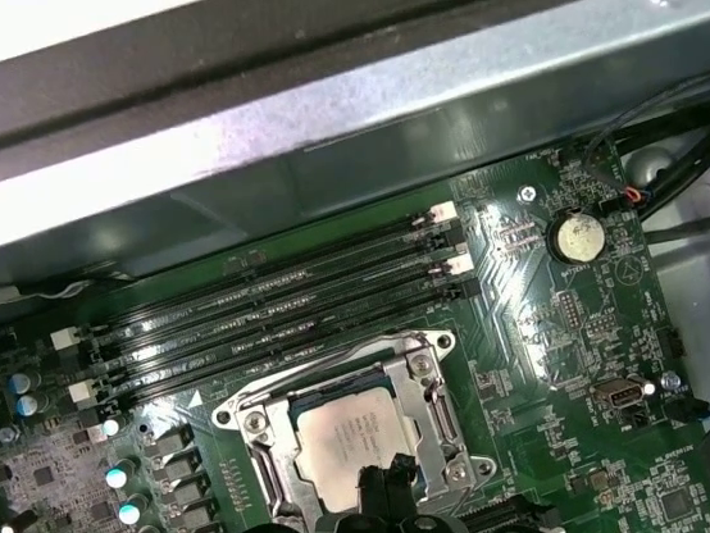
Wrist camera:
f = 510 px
Pixel [219, 314] has a depth from the camera of 203mm.
The socket bracket near [255, 451] has a depth from the camera of 200mm.
Pixel [333, 4] has a depth from the camera of 57mm.
Pixel [392, 203] has a depth from the camera of 208mm.
